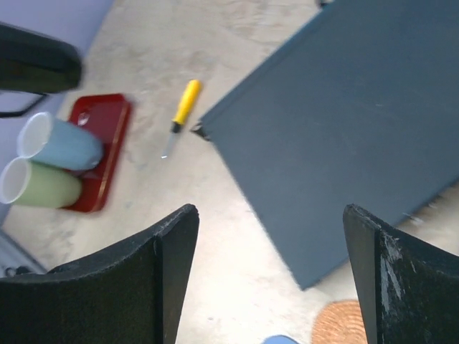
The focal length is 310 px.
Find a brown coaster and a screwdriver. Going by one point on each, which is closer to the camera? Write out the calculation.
Brown coaster: pixel (338, 329), depth: about 35.6 cm
Screwdriver: pixel (193, 89), depth: about 53.3 cm
Comparison: 35.6 < 53.3
Answer: brown coaster
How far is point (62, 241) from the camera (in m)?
0.59
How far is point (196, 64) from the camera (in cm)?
56.6
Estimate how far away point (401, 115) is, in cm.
35.0
